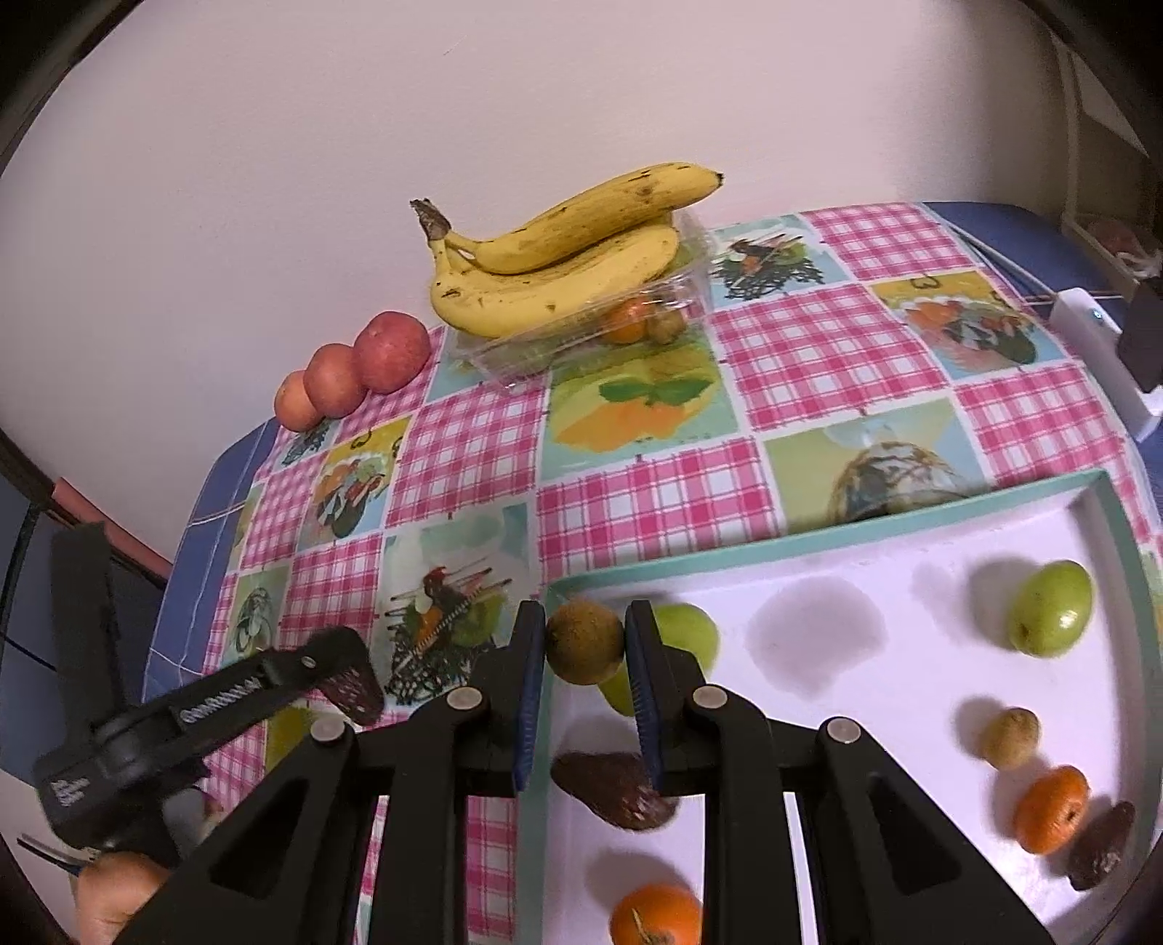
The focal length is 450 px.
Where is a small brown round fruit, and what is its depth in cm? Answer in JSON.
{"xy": [583, 631], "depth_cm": 11.7}
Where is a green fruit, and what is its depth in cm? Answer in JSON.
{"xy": [684, 628], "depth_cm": 15.6}
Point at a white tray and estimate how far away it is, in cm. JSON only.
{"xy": [862, 621], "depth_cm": 15.5}
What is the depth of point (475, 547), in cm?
25.9
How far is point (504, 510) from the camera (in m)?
0.26
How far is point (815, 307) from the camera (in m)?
0.25
